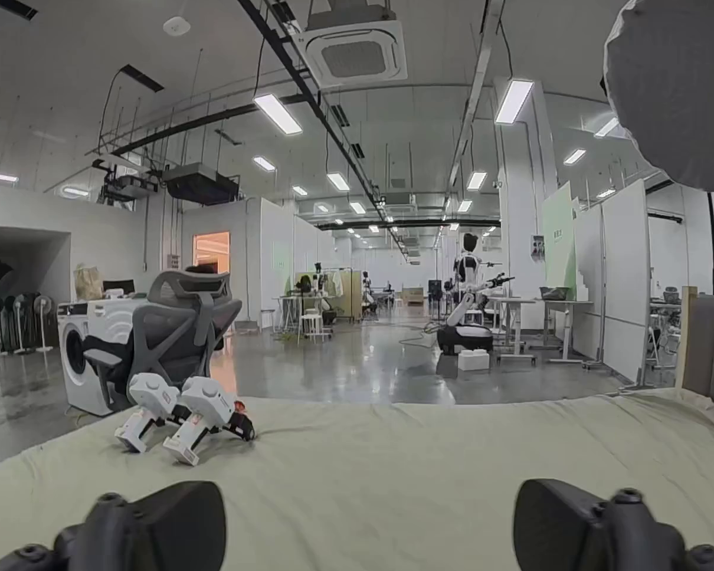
Relative to the camera, the spot at pixel (100, 374) sits at a depth of 1.23 m.
The distance from the camera to the spot at pixel (389, 203) comes out to 7.85 m.
Comparing how far the spot at pixel (484, 362) and the spot at pixel (396, 164) are from the camera, the nearer is the spot at pixel (484, 362).
The distance from the camera to the spot at pixel (495, 448) is 0.64 m.
